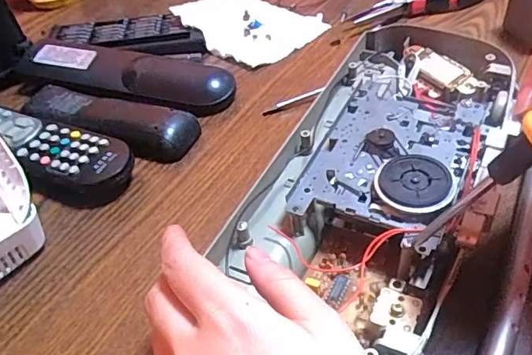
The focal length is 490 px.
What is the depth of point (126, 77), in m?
0.41
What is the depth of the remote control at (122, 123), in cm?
38.9
